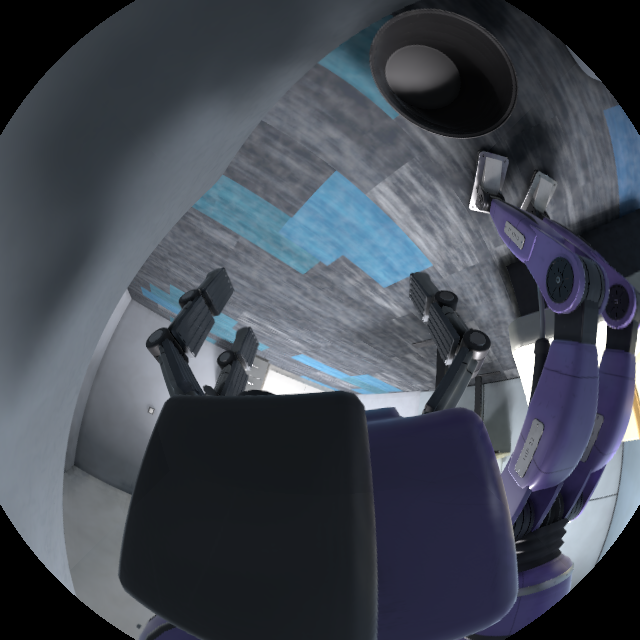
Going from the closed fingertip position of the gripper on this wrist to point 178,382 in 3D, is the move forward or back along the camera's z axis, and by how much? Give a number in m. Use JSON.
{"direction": "back", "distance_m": 0.090}

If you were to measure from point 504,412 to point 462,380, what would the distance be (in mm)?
2318

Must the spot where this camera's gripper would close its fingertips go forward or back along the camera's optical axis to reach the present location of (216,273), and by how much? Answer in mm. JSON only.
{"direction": "back", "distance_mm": 21}

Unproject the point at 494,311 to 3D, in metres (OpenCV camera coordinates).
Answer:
(0.918, -0.045, 0.919)

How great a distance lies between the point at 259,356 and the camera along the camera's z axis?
8.736 ft

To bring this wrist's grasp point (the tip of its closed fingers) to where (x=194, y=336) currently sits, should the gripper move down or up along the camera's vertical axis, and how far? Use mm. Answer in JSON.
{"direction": "down", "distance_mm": 23}

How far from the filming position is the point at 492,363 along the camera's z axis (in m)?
1.40

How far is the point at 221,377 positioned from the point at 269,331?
5.806 feet

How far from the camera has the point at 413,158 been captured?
48.2 centimetres

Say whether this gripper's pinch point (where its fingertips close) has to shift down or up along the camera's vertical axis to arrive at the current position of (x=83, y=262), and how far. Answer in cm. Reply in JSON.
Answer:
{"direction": "up", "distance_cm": 5.5}

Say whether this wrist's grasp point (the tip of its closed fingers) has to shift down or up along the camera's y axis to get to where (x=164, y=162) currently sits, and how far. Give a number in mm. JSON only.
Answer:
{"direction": "up", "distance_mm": 207}

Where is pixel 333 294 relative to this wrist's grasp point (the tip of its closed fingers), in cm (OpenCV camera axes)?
(7.0, -12.1, 102.8)

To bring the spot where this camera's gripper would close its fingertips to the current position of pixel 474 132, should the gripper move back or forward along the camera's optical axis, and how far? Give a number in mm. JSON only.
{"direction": "forward", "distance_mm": 57}

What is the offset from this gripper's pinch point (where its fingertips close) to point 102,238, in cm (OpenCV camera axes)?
(-28.1, -9.0, 2.0)

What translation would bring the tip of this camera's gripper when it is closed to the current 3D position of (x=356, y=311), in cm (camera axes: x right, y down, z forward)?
(20.8, -3.4, 111.8)

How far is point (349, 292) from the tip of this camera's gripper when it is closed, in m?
1.00

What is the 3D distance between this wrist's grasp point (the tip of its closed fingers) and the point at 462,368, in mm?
101

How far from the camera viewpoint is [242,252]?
104.3 cm

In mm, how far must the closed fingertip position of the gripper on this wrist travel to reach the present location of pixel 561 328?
356

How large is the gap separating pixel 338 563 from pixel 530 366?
3.141ft
